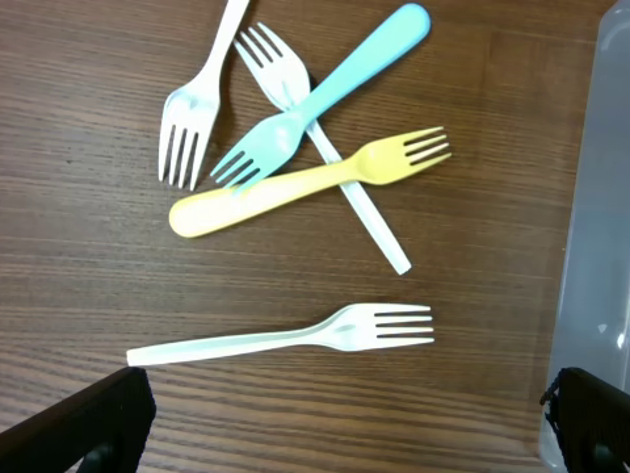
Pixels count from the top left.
Prompt: Are my fingertips within 2.8 inches of the white fork at (284, 338)?
Response: no

Prompt: What depth would a depth sensor at the camera report for the yellow fork at (310, 180)? Reply in plain English.
Response: It's about 9.2 inches away.

Prompt: Is the blue fork at (328, 87) leftward or rightward of the gripper? Reply in plain English.
Response: Left!

Prompt: Relative to where the hand is now, is the yellow fork at (310, 180) left or right? Reply in plain English.
Response: Left!

Prompt: How far in front of the tool tip does the blue fork at (328, 87) sit along the gripper's pointing direction, ignoring sideways offset? Reply in plain English.
Response: That'd be 7.0 inches.

